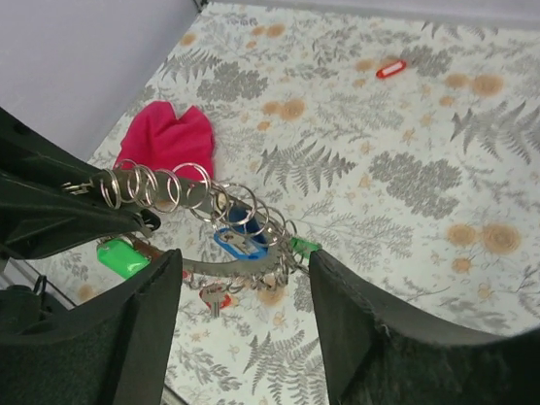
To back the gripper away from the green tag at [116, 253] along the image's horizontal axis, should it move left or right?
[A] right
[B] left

A

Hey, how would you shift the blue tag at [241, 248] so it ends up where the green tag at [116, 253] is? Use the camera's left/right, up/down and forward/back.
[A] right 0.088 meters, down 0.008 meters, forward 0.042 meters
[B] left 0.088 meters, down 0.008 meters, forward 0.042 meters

B

